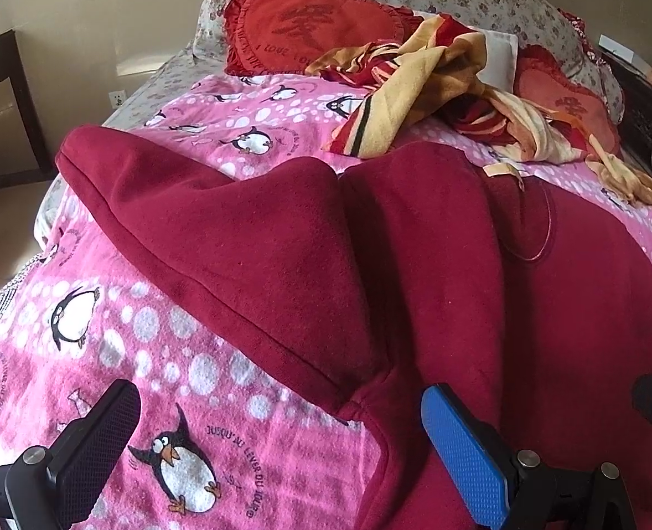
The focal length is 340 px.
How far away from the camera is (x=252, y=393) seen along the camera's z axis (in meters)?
0.185

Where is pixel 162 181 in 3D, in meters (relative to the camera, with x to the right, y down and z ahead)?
(-0.126, -0.068, 0.242)

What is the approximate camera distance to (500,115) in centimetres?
35.0

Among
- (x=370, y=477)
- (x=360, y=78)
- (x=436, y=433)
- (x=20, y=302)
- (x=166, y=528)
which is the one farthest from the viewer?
(x=360, y=78)

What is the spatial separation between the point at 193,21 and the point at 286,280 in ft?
3.994

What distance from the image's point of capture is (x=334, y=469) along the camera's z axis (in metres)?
0.165

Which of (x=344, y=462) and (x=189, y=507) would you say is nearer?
(x=189, y=507)

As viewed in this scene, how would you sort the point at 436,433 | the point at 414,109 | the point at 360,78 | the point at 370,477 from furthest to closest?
the point at 360,78 > the point at 414,109 > the point at 370,477 > the point at 436,433

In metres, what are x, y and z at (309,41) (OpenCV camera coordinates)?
(-0.018, -0.450, 0.582)

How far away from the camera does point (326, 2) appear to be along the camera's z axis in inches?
22.75

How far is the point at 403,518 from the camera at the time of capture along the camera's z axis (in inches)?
5.47

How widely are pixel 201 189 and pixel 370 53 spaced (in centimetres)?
42.1

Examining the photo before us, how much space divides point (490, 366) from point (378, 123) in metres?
0.220

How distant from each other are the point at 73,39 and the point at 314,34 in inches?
41.87

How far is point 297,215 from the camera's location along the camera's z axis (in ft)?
0.638

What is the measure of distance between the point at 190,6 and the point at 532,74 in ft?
3.580

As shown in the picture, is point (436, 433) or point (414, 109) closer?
point (436, 433)

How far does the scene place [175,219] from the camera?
8.00 inches

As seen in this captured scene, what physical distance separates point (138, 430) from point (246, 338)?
83mm

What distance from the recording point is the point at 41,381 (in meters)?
0.152

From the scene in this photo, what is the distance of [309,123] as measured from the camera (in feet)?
1.038

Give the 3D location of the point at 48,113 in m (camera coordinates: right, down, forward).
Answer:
(-1.204, -0.731, 1.047)

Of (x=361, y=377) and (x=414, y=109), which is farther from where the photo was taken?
(x=414, y=109)
